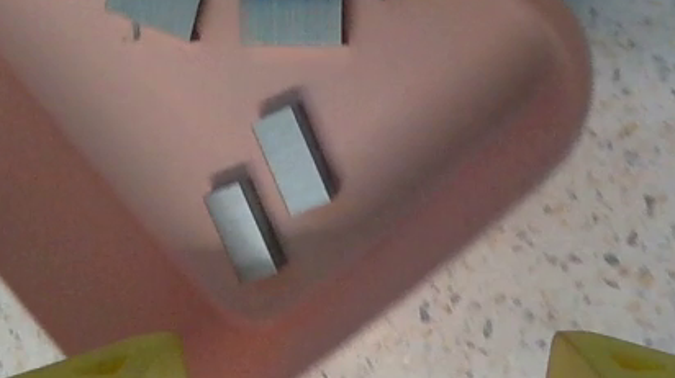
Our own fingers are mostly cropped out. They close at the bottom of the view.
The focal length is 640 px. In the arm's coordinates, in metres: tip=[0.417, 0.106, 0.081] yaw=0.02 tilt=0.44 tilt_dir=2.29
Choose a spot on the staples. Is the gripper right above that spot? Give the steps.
Staples: at (292, 18)
Spot straight below the gripper: (409, 292)
Error right in the image: about -0.037 m
Error up in the image: about 0.053 m
Image right, in the arm's axes = (cos(yaw), sin(yaw)) = (cos(0.02), sin(0.02)) = (1.000, 0.020)
Image up, in the arm's axes = (-sin(yaw), cos(yaw)) = (-0.020, 1.000)
Move = error right * image right + error up * image up = -0.037 * (1.000, 0.020) + 0.053 * (-0.020, 1.000) = (-0.038, 0.052) m
Target = tip + move = (0.417, 0.106) + (-0.038, 0.052) = (0.379, 0.158) m
Length of the move = sqrt((-0.038)^2 + 0.052^2) = 0.064 m
Lined up (within 0.02 m)? 0.064 >= 0.02, so no
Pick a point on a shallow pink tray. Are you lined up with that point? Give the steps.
Shallow pink tray: at (10, 167)
Spot straight below the gripper: (409, 292)
Error right in the image: about -0.109 m
Error up in the image: about 0.015 m
Image right, in the arm's axes = (cos(yaw), sin(yaw)) = (cos(0.02), sin(0.02)) = (1.000, 0.020)
Image up, in the arm's axes = (-sin(yaw), cos(yaw)) = (-0.020, 1.000)
Move = error right * image right + error up * image up = -0.109 * (1.000, 0.020) + 0.015 * (-0.020, 1.000) = (-0.109, 0.013) m
Target = tip + move = (0.417, 0.106) + (-0.109, 0.013) = (0.308, 0.119) m
Length of the move = sqrt((-0.109)^2 + 0.013^2) = 0.110 m
Lined up (within 0.02 m)? 0.110 >= 0.02, so no
